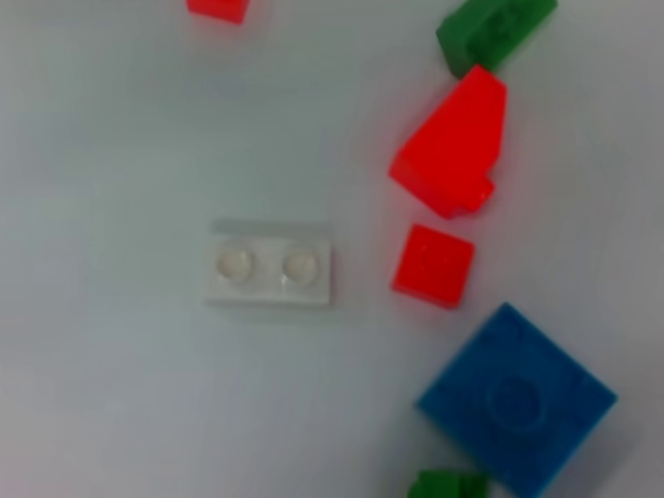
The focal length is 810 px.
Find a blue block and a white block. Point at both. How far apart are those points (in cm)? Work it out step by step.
Blue block: pixel (520, 404), depth ≈ 18.3 cm
White block: pixel (257, 267), depth ≈ 19.7 cm
Offset across the image ≈ 6.5 cm
Depth offset = 19.7 − 18.3 = 1.4 cm
Total distance = √(offset across the image² + depth offset²) = √(6.5² + 1.4²) = 6.6 cm
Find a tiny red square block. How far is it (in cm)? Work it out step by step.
Location: (437, 257)
Opposite edges: (403, 256), (466, 277)
Apparent size = √((466 − 403)² + (277 − 256)²) = 66 px
Actual size ≈ 1.6 cm
Depth = focal length × actual size / apparent size = 810 × 1.6 / 66 = 19.6 cm
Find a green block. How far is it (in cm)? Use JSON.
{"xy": [513, 2], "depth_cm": 20.5}
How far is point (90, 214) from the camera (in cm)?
20.9
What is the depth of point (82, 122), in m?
0.22
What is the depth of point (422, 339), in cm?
19.7
